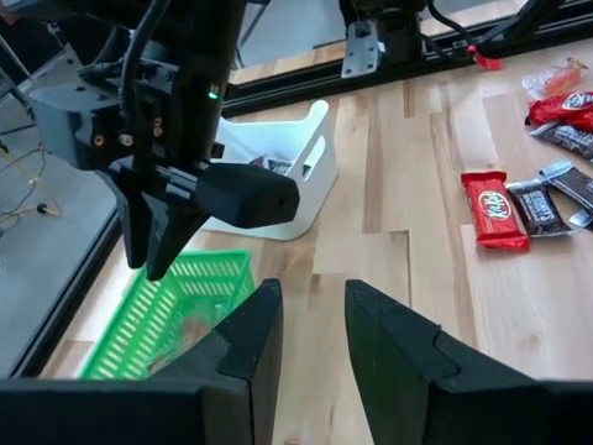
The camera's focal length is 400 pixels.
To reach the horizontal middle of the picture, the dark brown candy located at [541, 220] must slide left.
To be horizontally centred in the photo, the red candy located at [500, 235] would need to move left.
